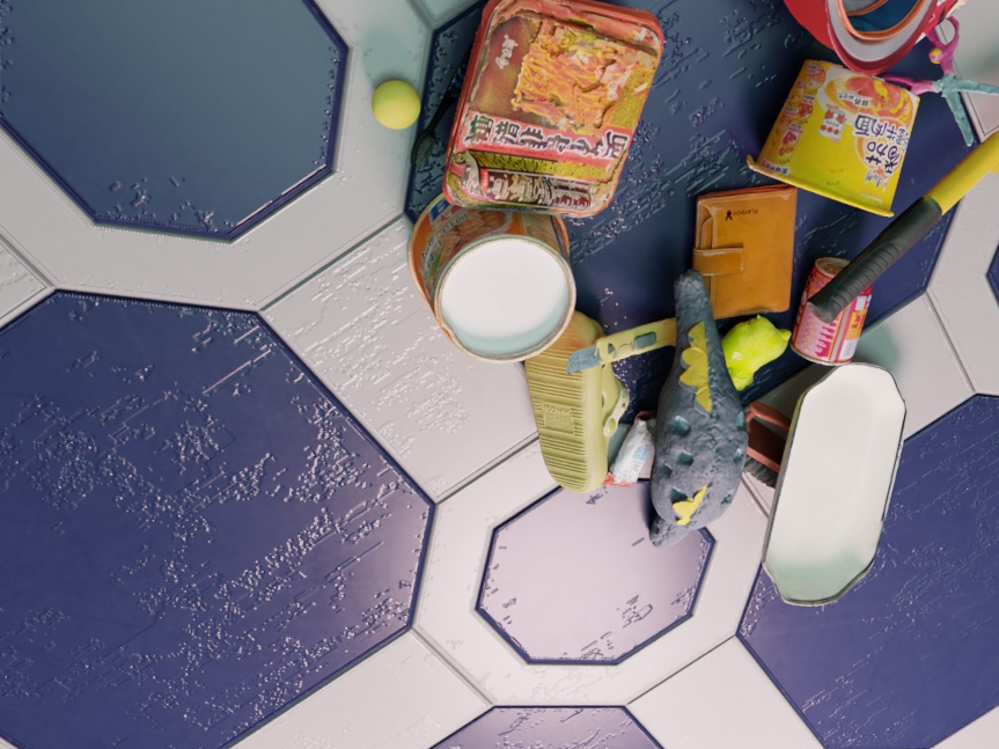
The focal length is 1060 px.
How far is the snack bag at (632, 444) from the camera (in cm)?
111.5
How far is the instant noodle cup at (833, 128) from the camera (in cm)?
95.9
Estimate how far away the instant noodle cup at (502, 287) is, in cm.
94.4
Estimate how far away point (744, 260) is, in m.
1.023
